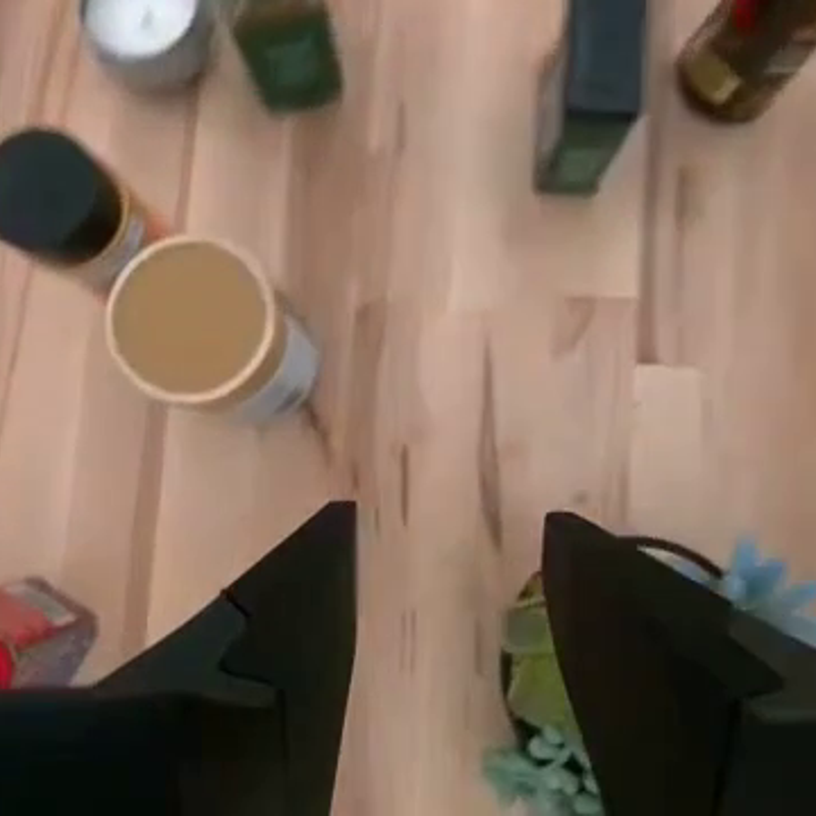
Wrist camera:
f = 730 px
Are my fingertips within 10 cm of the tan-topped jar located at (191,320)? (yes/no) no
